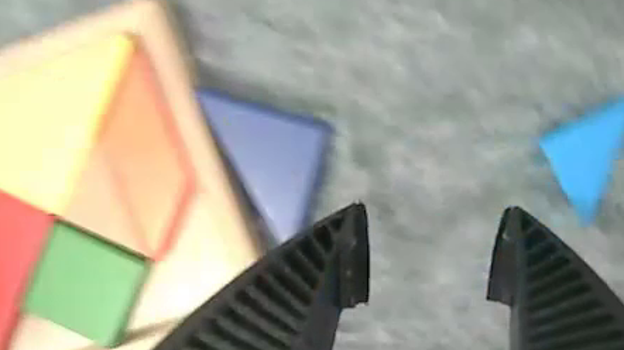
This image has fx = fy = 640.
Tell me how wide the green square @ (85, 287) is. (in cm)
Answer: I'd put it at 3.7 centimetres.
